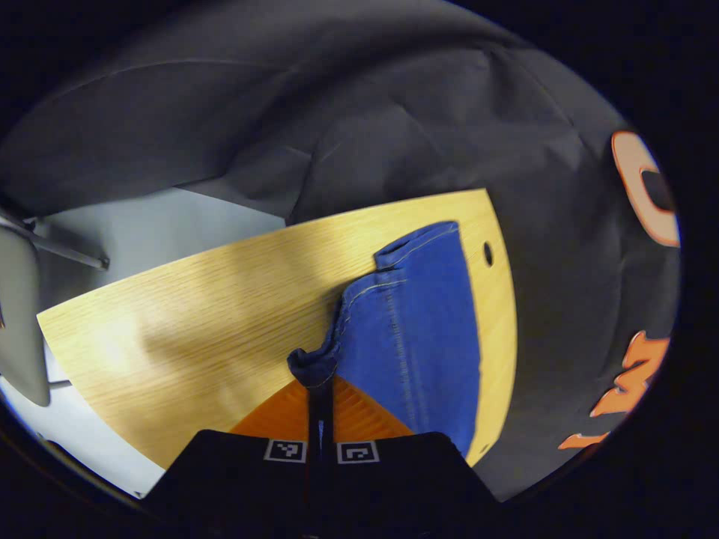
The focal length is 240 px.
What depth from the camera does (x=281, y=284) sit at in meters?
0.183

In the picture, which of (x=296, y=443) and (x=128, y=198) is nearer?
(x=296, y=443)

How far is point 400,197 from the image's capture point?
2.397ft

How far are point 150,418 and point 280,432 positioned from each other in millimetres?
139

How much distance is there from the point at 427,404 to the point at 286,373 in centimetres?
24.6

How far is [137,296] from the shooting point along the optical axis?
110mm

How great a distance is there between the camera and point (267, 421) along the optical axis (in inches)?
3.05

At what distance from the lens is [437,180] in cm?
62.7

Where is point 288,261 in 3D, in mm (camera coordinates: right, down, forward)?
(-57, -7, 188)

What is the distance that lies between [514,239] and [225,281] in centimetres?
65.3

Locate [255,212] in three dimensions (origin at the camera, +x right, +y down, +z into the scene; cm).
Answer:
(-45.7, -29.5, 96.7)

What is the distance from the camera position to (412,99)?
462 mm

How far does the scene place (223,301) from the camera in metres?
0.152

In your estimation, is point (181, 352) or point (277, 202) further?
point (277, 202)

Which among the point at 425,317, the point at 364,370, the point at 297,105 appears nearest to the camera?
the point at 364,370

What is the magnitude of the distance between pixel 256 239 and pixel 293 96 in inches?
22.82

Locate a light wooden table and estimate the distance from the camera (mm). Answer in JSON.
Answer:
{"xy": [202, 322], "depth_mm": 140}

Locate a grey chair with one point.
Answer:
(11, 299)

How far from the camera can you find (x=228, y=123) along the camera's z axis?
1.551ft
